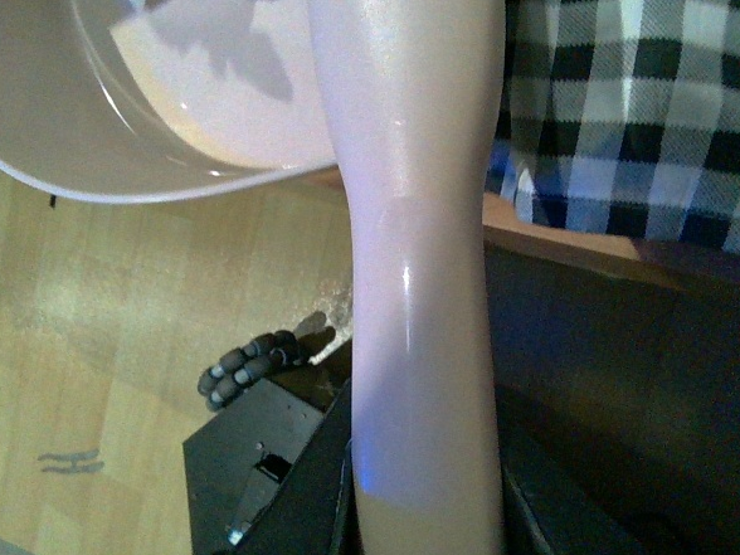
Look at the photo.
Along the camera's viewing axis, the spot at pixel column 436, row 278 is 8 cm out.
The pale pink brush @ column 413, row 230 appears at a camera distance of 8 cm.
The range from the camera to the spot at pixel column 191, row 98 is 21 cm.
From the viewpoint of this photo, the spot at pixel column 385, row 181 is 8 cm away.
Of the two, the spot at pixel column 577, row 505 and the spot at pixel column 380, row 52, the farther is the spot at pixel column 380, row 52.
